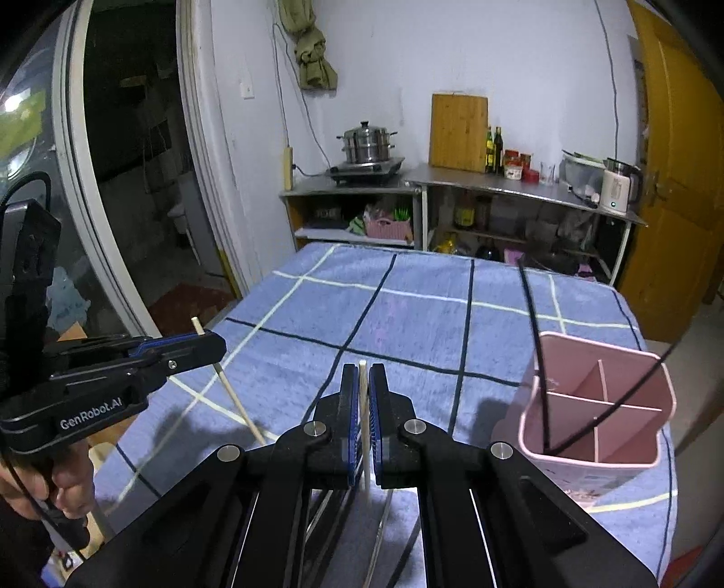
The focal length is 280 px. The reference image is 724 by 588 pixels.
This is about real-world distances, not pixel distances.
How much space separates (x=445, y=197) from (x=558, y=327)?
1.174m

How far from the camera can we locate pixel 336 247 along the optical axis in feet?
2.127

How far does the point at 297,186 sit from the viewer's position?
1.374m

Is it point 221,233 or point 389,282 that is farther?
point 221,233

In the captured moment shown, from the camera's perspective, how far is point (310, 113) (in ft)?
4.515

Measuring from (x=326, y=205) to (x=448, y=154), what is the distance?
73.4 centimetres

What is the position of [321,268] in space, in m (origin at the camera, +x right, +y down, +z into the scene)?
(-0.081, -0.075, 0.579)

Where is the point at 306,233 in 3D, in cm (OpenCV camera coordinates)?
(-29.5, -39.2, 148.3)

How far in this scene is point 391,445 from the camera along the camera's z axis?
7.4 centimetres

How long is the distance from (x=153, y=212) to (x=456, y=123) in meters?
3.244

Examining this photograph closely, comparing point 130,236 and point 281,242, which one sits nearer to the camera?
point 281,242

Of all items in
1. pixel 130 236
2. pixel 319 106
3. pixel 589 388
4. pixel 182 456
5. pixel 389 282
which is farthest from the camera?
pixel 130 236

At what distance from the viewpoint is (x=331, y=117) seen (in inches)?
56.85

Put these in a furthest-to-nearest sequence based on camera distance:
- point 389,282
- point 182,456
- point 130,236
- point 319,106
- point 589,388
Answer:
point 130,236
point 319,106
point 389,282
point 182,456
point 589,388

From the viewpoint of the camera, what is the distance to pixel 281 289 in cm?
53.4

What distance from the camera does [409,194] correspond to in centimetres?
112.4

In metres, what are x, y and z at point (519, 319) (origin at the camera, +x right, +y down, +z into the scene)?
(0.255, 0.023, 0.395)

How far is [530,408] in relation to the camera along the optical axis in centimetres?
16.4

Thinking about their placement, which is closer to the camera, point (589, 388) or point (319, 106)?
point (589, 388)

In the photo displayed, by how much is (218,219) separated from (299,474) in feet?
4.565

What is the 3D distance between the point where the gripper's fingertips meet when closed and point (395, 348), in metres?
0.256

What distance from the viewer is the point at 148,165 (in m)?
2.102

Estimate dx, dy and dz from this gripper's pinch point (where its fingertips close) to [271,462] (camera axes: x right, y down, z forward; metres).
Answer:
(-0.025, 0.006, -0.066)

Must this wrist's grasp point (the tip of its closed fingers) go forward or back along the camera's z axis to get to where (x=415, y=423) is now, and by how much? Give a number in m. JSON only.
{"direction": "back", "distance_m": 0.049}

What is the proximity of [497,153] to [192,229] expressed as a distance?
208.2 centimetres

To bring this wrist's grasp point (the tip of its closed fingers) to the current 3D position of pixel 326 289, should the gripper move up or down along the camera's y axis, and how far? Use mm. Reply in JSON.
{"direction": "up", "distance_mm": 65}

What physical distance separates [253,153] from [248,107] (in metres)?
0.239
